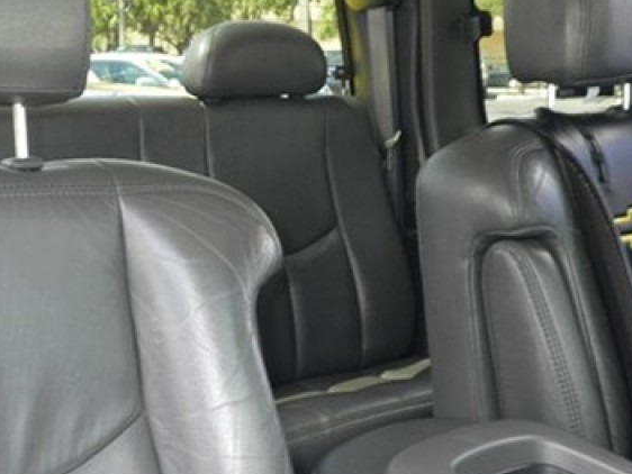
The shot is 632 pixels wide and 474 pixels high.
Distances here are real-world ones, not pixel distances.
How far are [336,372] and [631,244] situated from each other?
1.03m

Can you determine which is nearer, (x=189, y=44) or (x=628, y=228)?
(x=628, y=228)

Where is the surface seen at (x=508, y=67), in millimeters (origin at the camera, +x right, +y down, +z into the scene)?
(369, -324, 2210)

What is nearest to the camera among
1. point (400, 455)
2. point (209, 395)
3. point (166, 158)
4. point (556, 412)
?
point (209, 395)

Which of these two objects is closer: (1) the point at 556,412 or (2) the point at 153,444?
(2) the point at 153,444

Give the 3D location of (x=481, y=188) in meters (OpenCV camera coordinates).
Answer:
(0.28, -0.08, 1.94)

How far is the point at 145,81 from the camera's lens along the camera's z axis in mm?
2886

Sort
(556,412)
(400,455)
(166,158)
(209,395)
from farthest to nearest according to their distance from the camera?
(166,158), (556,412), (400,455), (209,395)

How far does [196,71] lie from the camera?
9.16 ft

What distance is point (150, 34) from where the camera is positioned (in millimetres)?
2890

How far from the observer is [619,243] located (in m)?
1.96

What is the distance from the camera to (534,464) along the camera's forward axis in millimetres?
1585

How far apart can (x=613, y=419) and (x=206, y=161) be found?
1220 millimetres

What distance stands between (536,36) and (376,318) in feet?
3.71

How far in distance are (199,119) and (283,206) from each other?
319 mm

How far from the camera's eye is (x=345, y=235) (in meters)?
3.00

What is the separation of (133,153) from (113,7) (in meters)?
0.35

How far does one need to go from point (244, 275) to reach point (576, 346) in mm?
773

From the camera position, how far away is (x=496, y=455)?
1580 millimetres

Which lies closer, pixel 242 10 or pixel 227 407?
pixel 227 407

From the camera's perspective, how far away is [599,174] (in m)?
2.11

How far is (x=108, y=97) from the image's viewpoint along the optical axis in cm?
267

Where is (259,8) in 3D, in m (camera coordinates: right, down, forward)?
(-0.16, -0.63, 3.13)
